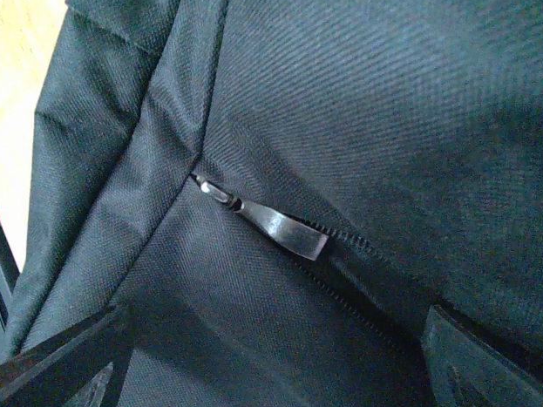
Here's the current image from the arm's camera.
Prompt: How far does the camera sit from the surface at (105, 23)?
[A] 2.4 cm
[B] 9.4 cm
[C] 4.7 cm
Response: B

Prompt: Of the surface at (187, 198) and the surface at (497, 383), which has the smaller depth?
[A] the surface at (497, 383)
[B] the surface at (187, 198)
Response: A

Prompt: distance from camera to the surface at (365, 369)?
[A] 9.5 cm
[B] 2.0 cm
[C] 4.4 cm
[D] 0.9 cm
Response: A

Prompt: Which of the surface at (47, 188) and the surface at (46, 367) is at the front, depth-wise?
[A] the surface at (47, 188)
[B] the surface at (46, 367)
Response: B

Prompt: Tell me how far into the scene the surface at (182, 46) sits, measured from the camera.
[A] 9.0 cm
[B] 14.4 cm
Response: A

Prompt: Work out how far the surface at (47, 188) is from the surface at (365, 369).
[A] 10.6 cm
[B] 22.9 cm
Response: A

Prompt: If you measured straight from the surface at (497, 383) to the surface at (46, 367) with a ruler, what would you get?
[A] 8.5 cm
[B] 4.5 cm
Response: A

